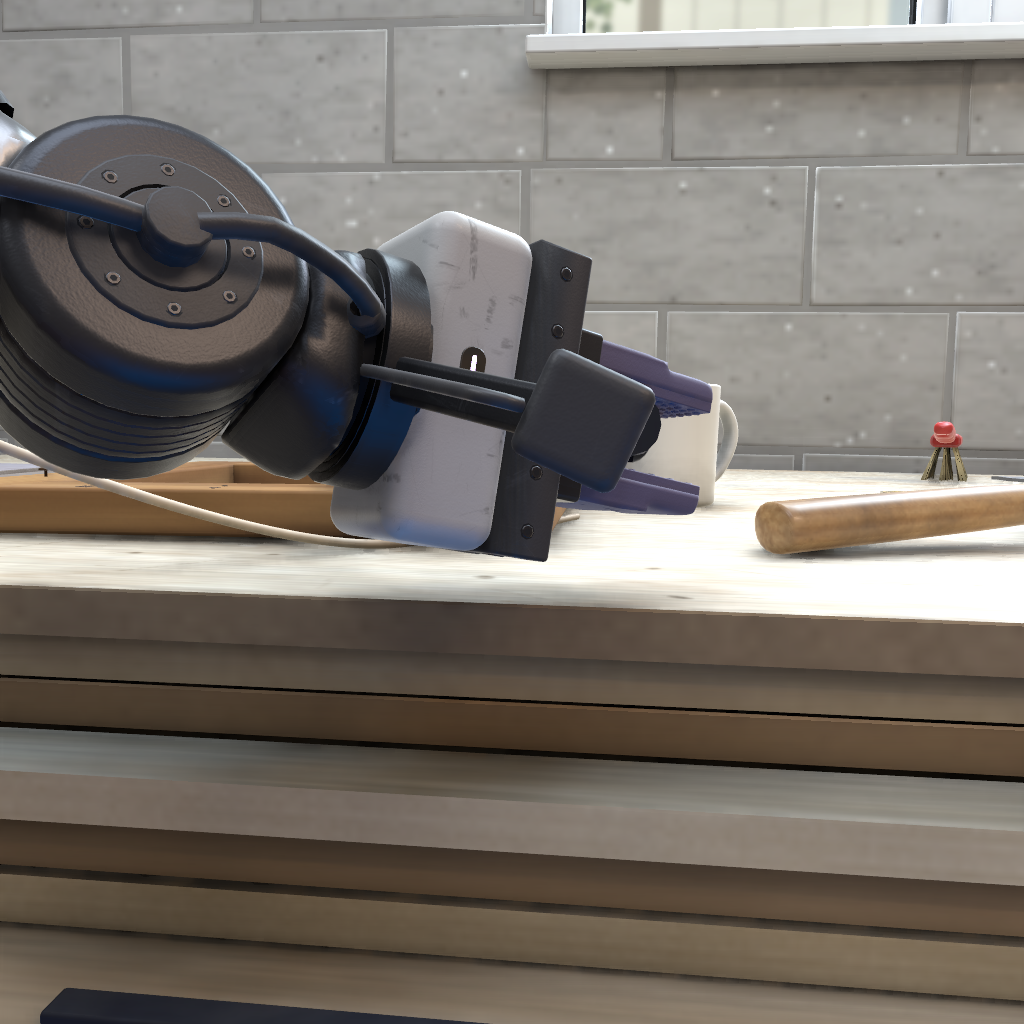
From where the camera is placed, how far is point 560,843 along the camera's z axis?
29.1 cm

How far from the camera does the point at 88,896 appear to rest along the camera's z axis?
1.023 feet

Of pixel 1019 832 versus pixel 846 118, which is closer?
pixel 1019 832

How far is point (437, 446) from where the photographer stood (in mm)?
264

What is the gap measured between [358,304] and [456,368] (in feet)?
0.109

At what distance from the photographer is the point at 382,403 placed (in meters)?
0.250

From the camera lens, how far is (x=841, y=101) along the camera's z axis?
4.810ft

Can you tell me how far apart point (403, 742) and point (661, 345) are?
4.176ft

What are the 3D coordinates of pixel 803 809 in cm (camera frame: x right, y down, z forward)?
(8.9, 9.1, 28.9)

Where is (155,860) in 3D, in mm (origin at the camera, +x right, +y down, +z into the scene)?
(-117, 115, 312)

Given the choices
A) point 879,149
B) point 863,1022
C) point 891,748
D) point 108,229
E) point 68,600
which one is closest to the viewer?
point 108,229

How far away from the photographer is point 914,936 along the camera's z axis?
0.285 meters

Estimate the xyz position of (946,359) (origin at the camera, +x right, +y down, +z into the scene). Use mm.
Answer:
(681, -239, 1484)

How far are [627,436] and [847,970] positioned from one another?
19.7cm

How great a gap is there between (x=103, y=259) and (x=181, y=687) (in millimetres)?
186

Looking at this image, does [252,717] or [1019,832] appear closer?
[1019,832]

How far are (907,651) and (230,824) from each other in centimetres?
22.7

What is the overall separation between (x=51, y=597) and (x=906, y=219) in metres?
1.454

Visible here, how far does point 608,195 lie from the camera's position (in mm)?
1516

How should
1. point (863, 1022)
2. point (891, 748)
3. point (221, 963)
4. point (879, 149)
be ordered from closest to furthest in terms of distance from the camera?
point (863, 1022) < point (221, 963) < point (891, 748) < point (879, 149)

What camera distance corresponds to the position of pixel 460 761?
32.5cm

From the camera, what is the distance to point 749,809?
0.946 ft

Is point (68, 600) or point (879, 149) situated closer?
point (68, 600)
